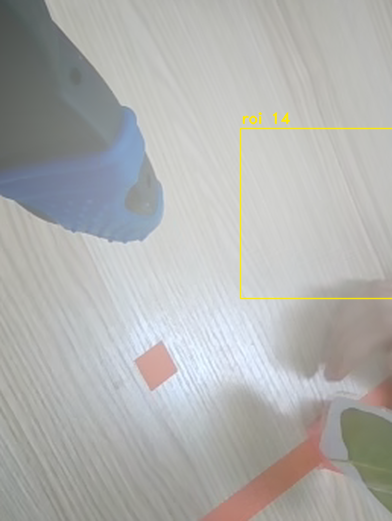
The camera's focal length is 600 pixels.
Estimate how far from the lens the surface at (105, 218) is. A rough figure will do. 5 inches
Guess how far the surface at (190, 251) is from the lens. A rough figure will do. 13 inches
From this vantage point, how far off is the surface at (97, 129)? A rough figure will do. 4 inches
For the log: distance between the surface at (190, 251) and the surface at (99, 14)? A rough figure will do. 5 inches
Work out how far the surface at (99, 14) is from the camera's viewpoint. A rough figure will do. 13 inches
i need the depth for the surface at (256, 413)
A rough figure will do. 14 inches
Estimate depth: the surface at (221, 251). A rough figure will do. 14 inches
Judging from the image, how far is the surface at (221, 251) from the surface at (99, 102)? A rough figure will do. 10 inches
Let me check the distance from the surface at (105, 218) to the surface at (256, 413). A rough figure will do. 10 inches
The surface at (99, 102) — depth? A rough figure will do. 4 inches
